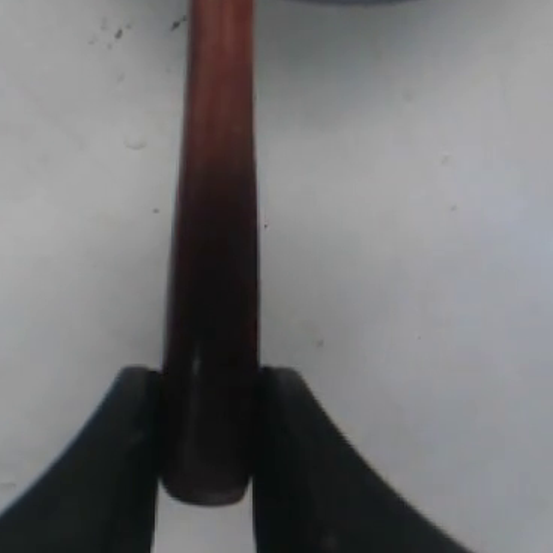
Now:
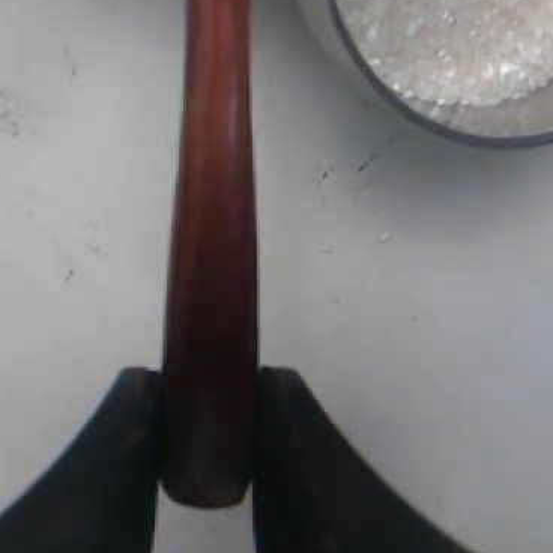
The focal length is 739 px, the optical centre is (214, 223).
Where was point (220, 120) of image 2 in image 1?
moved
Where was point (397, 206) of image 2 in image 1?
hidden
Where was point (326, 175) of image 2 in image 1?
[121, 34]
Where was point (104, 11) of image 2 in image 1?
out of view
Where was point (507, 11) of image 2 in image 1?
out of view
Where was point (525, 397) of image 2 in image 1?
[405, 309]
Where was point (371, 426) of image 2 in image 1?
hidden
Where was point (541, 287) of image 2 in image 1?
[432, 184]
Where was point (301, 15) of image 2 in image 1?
out of view
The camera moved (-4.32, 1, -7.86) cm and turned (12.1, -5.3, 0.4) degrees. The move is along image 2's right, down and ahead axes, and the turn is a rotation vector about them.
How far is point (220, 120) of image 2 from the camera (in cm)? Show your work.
Match in image 1: it moved, so can't triangulate
Depth ≈ 10.7 cm
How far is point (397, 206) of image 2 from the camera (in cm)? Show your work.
Match in image 1: hidden, so can't triangulate
Depth ≈ 26.7 cm
